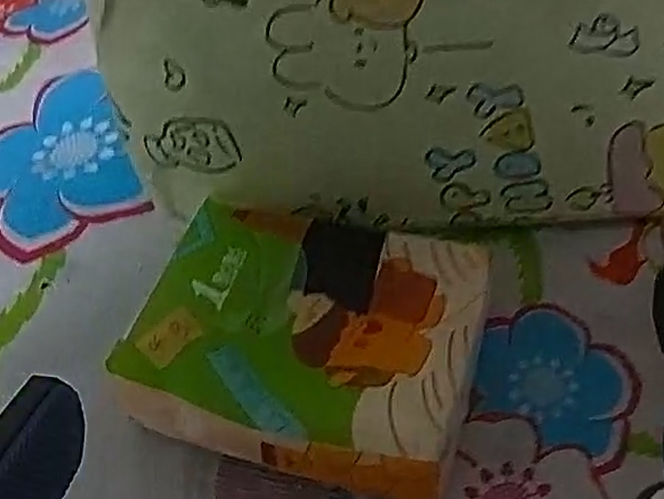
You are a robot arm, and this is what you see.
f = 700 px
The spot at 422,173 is 0.026 m above the table.
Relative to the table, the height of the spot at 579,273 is 0.000 m.
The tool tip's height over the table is 0.023 m.
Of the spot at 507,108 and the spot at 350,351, the spot at 507,108 is higher.
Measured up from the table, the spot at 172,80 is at 0.059 m.
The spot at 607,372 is 0.000 m above the table.
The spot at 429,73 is 0.054 m above the table.
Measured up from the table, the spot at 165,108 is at 0.051 m.
